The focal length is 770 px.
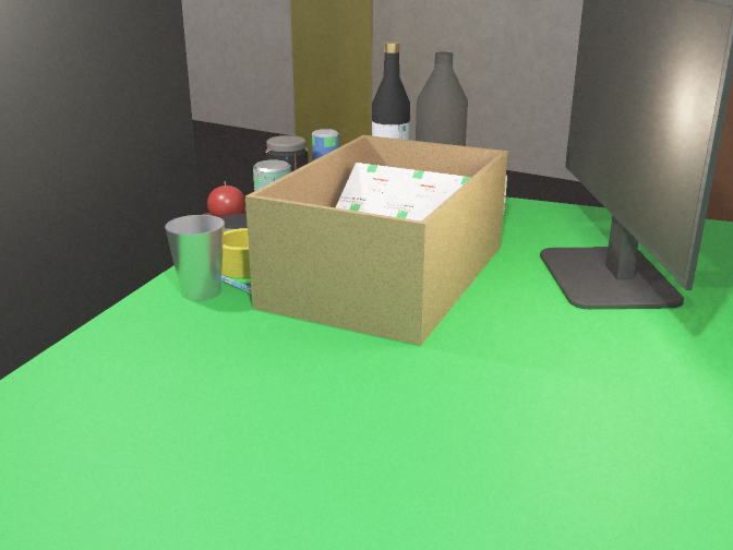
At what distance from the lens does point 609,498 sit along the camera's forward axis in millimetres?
748

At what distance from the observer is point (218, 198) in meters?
1.413

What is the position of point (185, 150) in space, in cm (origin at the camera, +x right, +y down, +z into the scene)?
(-41.8, -28.9, 179.2)

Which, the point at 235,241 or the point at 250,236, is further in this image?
the point at 235,241

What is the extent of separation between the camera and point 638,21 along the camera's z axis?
3.498ft

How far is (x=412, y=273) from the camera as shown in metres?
0.983

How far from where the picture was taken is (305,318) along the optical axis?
1.083 meters

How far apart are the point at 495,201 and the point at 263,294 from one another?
41.2 cm

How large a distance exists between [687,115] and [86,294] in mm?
1142

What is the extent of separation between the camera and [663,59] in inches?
38.82

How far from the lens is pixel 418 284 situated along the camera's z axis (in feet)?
3.234

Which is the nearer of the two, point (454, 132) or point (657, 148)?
point (657, 148)

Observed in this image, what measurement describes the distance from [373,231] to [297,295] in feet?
0.528

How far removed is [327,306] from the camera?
1.059m

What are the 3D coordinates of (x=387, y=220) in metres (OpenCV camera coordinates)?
(0.027, -0.068, 0.970)

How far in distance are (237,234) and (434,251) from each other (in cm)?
40.7

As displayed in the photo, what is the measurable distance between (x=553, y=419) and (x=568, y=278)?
376 millimetres

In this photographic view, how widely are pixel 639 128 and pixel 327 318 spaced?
0.503 m

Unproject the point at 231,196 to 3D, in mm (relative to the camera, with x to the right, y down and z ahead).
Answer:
(-247, -143, 1416)

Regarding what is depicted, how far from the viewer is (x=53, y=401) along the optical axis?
0.901 metres
